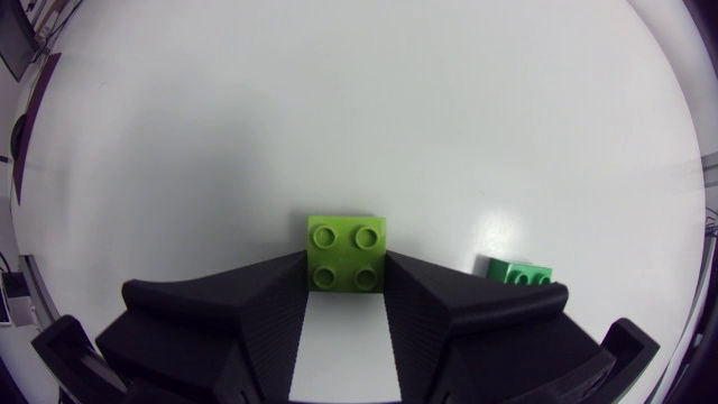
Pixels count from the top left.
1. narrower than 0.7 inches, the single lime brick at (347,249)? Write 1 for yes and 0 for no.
0
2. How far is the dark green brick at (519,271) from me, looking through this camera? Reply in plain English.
From the look of it, the dark green brick at (519,271) is 3.6 inches from the camera.
